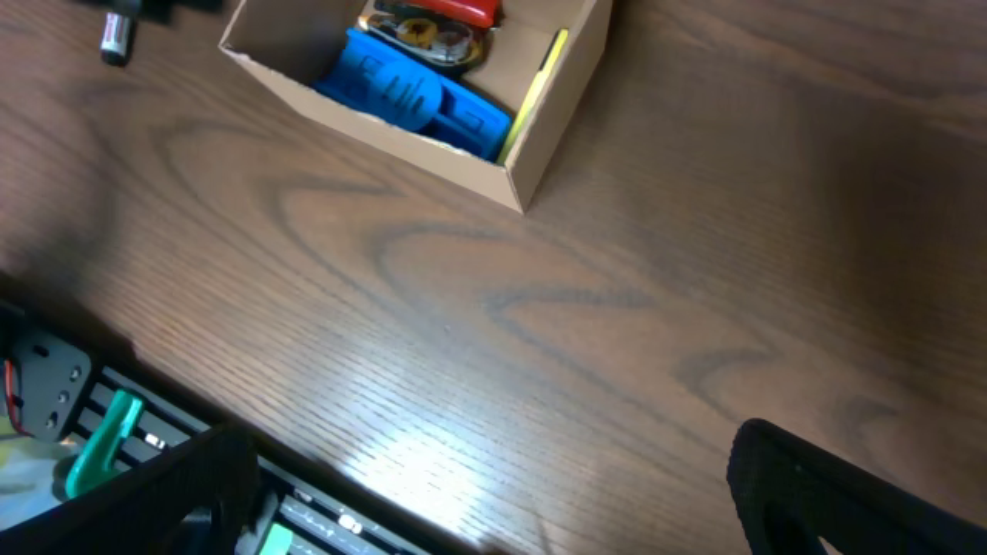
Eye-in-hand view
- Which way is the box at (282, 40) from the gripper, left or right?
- Left
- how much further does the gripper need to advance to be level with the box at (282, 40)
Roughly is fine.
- About 12 in
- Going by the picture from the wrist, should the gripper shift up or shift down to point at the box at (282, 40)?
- Up
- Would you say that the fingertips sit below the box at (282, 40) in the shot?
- Yes
